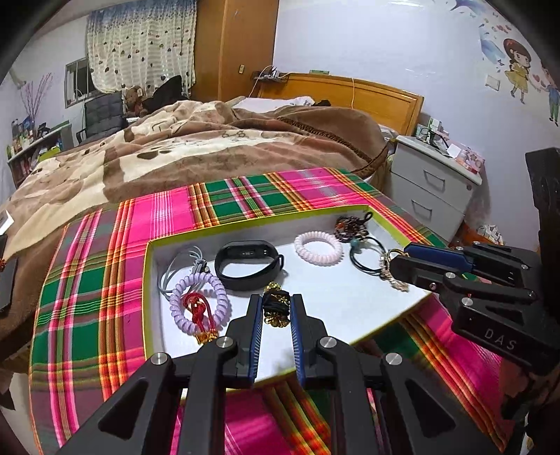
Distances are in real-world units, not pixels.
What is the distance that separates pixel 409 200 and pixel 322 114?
542 mm

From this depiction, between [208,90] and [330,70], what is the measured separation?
1183 mm

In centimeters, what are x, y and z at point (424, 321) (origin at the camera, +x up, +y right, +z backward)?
(-8.2, 15.7, -18.0)

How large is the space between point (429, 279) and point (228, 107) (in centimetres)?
138.0

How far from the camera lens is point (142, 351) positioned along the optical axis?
136 millimetres

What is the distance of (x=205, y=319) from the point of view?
15.9 centimetres

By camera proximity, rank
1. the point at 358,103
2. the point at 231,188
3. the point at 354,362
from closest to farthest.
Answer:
the point at 354,362
the point at 231,188
the point at 358,103

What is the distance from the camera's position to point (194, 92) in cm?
184.8

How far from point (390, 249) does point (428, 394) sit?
22.1 centimetres

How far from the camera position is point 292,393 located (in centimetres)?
13.0

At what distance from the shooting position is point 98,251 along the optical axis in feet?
0.687

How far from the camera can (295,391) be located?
0.131 metres

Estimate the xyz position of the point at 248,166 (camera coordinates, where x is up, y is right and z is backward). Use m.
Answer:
(0.228, -0.084, -0.595)

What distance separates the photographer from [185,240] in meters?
0.206

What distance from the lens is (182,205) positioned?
0.299 m

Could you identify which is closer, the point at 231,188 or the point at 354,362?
the point at 354,362

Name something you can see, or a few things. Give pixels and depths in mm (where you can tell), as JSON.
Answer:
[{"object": "plaid cloth", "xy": [105, 280], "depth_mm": 181}, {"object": "brown blanket", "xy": [210, 147], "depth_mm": 662}, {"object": "purple spiral tie", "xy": [222, 300]}, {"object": "pink spiral hair tie", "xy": [317, 247]}, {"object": "black-and-gold hair tie", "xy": [277, 310]}, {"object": "black fitness band", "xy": [249, 264]}]

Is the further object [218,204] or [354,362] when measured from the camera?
[218,204]
